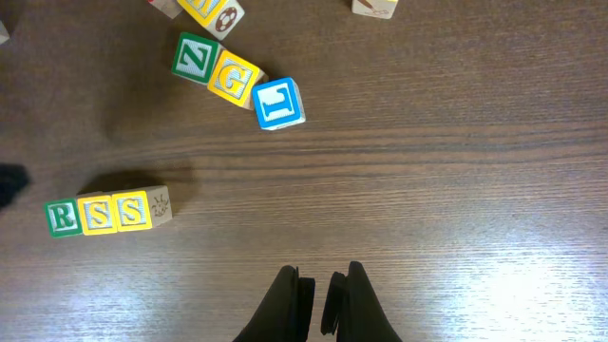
Operator: Does moving the blue-faced cube at pixel 277,101 leftward, as the camera sees it, eat into the gap between it and the yellow-faced cube at pixel 96,210?
a) yes
b) no
Robot: a) yes
Operator: If the green-and-white-faced small wooden cube at pixel 199,50 and the green-topped wooden cube at pixel 62,215 exchange spots in this image, where does the green-topped wooden cube at pixel 62,215 sit relative to the green-and-white-faced small wooden cube at pixel 199,50, left or right?
a) left
b) right
Robot: b) right
Operator: Compared with the left side of the image, does the right side show less or more of the yellow-faced cube at pixel 96,210?
a) less
b) more
Robot: a) less
Operator: With y measured upward from the image's bottom edge, is the y of the green-topped wooden cube at pixel 62,215 greater than the y of the green-and-white-faced small wooden cube at pixel 199,50?
a) yes
b) no
Robot: b) no
Operator: To grab the green-topped wooden cube at pixel 62,215 from the side while staying clear of the blue-faced cube at pixel 277,101, approach from its left or right side, camera's view?
a) left
b) right
Robot: a) left
